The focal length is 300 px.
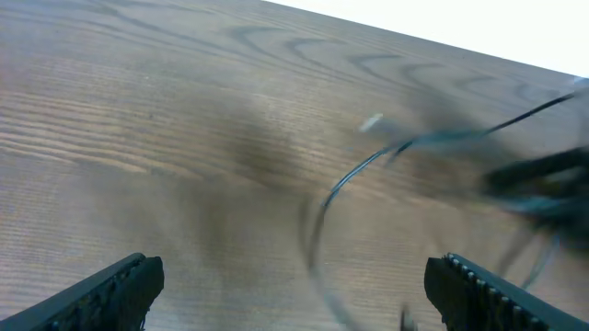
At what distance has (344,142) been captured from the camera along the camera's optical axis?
414 millimetres

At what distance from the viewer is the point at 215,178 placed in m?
0.35

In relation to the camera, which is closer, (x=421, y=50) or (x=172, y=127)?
(x=172, y=127)

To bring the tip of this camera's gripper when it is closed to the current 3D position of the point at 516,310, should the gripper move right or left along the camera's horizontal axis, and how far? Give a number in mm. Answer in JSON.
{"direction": "right", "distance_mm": 47}

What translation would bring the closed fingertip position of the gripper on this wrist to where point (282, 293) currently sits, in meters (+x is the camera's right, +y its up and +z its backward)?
(-0.013, -0.099, -0.214)

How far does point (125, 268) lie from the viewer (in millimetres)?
79

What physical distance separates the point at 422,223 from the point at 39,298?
16.21 inches

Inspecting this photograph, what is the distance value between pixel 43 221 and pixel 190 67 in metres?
0.25

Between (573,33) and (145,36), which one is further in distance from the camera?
(573,33)

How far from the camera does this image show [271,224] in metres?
0.34

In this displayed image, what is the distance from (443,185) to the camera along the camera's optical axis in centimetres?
42.2

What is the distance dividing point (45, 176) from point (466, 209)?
1.670ft

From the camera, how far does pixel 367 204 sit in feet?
1.25

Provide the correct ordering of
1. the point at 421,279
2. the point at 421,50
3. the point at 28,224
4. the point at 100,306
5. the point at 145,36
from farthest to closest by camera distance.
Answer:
1. the point at 421,50
2. the point at 145,36
3. the point at 421,279
4. the point at 28,224
5. the point at 100,306

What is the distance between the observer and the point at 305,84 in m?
0.45

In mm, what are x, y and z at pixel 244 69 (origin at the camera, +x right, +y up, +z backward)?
(-76, 140, -431)

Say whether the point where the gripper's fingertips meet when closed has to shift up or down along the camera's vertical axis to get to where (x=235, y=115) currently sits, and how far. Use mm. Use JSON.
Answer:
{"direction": "up", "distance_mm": 100}

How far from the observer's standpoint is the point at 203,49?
431 millimetres

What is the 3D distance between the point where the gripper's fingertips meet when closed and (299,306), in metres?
0.24

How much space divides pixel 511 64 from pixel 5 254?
0.83m

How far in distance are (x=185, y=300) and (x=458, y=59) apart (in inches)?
23.66

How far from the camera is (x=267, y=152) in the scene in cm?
37.9

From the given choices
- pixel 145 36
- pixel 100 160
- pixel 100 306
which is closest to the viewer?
pixel 100 306

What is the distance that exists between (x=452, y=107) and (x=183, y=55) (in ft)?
1.42

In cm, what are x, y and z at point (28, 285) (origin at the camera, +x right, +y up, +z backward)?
(-23.8, -10.6, -26.3)

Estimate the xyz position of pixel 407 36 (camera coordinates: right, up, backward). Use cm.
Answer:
(20.8, 24.5, -56.0)
